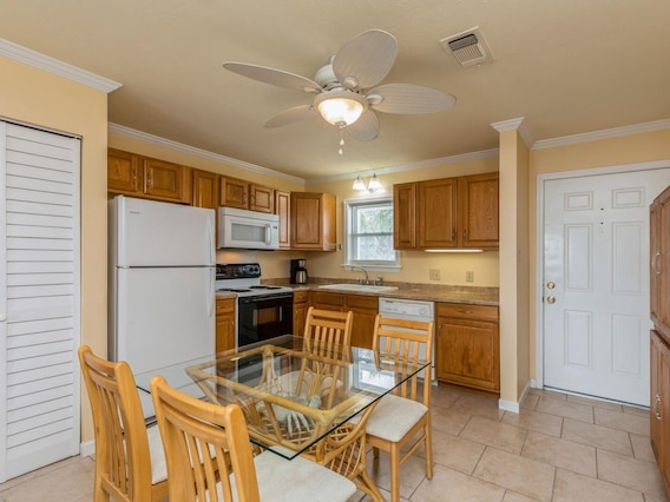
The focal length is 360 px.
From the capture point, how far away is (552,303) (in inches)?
135

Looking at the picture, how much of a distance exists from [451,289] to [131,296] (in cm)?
312

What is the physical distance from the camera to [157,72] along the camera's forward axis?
224 centimetres

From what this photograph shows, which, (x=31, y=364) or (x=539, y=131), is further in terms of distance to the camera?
(x=539, y=131)

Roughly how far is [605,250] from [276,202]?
3422mm

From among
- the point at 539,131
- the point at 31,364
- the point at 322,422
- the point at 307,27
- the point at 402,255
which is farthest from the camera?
the point at 402,255

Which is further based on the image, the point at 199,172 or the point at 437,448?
the point at 199,172

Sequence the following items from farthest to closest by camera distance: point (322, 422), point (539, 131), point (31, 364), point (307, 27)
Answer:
point (539, 131) → point (31, 364) → point (307, 27) → point (322, 422)

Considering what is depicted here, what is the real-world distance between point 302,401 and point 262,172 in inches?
140

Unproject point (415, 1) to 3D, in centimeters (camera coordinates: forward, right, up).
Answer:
(158, 36, 111)

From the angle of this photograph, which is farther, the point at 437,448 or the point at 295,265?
the point at 295,265

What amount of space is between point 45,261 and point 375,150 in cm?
291

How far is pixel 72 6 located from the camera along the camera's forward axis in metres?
1.68

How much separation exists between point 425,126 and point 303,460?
2670 millimetres

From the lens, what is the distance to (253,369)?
2.07m

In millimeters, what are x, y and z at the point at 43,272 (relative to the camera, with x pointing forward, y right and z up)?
(2175, -1740, -130)

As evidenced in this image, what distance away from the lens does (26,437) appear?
213cm

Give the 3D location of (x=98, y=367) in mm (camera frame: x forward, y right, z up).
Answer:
(1335, -867, -427)

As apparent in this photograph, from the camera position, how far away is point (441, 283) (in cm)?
411

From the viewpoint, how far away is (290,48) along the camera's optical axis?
1.94m

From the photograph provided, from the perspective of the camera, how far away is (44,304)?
2183 mm

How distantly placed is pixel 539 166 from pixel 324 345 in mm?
2727

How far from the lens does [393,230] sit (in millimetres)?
4202
